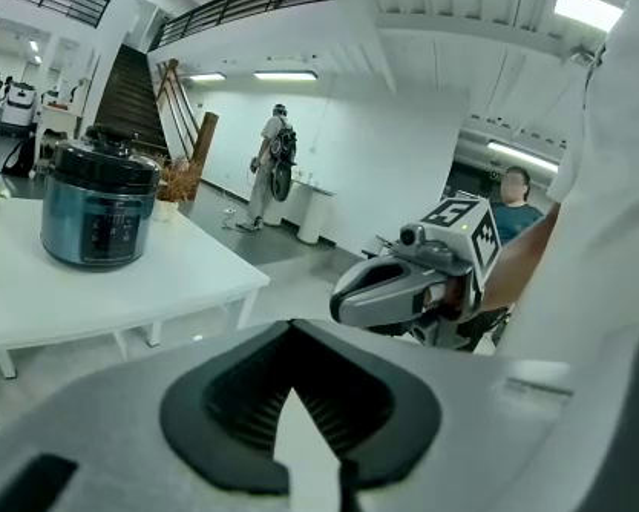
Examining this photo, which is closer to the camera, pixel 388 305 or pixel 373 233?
pixel 388 305

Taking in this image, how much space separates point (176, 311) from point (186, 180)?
1.673 ft

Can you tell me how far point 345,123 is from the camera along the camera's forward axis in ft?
10.083

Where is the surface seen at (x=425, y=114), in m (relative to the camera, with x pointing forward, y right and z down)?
(2.620, 1.468, -1.800)

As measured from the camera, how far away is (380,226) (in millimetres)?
3104

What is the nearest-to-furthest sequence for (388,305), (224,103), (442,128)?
1. (388,305)
2. (442,128)
3. (224,103)

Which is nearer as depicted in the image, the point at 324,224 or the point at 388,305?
the point at 388,305

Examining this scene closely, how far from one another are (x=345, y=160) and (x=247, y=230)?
1.730 m

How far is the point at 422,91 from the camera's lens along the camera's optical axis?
255.7 cm

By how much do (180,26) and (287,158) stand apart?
4769mm

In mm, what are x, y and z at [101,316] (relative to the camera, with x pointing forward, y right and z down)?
(293, -358, 122)

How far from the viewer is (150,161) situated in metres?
0.391

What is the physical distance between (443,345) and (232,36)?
4.206 meters

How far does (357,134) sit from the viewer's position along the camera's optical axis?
3.030 m

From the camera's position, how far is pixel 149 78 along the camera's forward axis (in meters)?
3.223

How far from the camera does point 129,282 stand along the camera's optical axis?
1.295 ft

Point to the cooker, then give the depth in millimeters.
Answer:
[100,213], 295 millimeters

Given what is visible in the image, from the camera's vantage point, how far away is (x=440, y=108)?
8.283 feet
